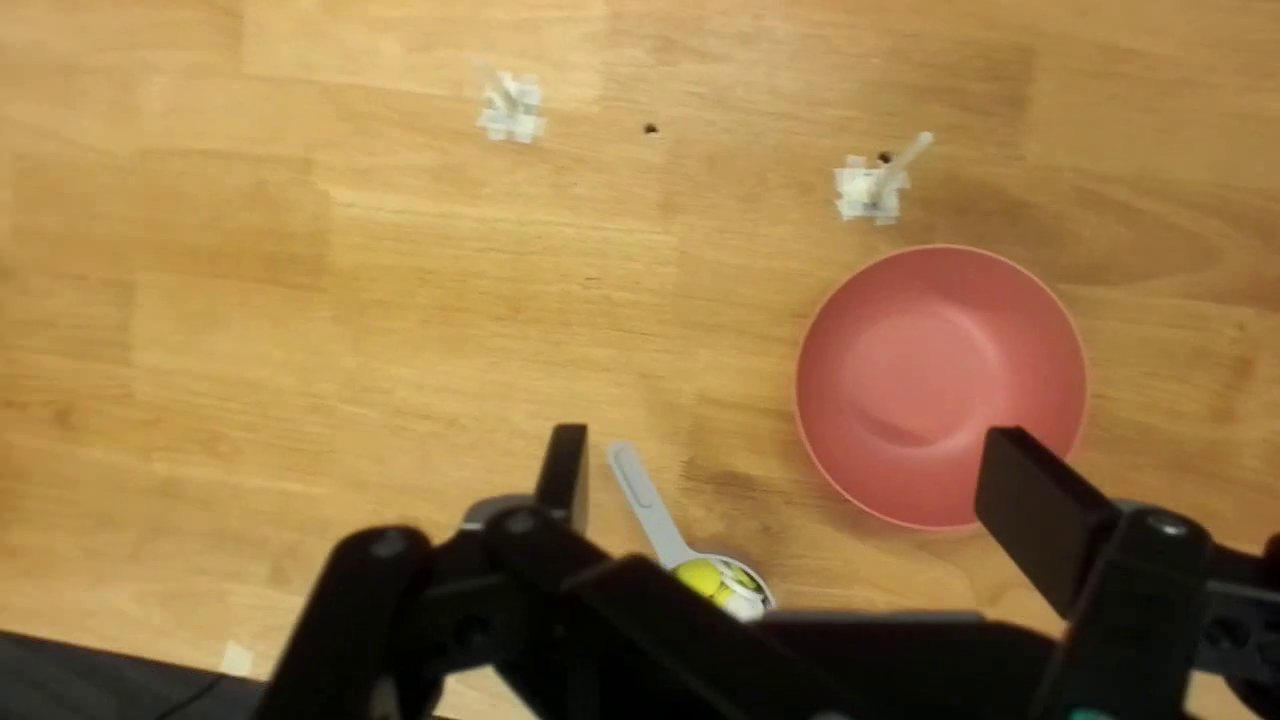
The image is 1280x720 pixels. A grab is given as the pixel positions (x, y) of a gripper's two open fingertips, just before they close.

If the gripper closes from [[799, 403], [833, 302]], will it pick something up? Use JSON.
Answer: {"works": false, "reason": "too_narrow"}

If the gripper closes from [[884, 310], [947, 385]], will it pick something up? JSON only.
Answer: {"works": false, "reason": "misses"}

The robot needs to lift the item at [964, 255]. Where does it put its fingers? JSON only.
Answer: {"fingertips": [[935, 324], [963, 236]]}

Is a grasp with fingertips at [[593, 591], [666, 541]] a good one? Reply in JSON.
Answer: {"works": false, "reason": "finger_hits_object"}

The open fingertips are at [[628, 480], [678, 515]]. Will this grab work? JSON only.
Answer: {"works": false, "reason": "too_narrow"}

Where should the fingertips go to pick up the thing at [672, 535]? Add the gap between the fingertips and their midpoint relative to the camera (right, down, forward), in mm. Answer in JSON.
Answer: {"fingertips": [[628, 514], [679, 481]], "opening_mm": 41, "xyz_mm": [6, 89, 489]}

